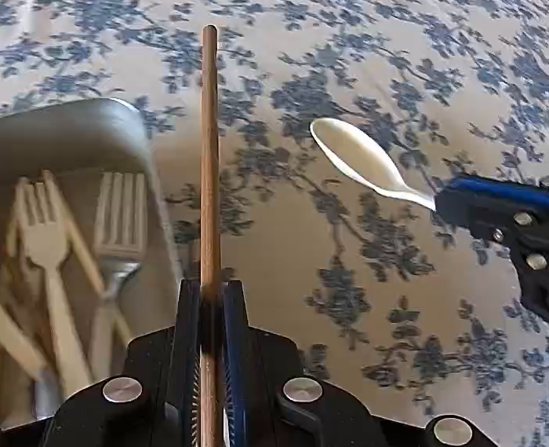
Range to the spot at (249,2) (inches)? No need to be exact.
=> 16
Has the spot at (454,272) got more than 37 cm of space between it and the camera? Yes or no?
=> no
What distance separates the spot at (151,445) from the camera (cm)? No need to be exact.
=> 7
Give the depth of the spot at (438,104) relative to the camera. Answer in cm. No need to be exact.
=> 34
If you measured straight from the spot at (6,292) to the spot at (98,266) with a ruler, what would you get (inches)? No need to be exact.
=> 2
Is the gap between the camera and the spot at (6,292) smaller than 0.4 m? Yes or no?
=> yes
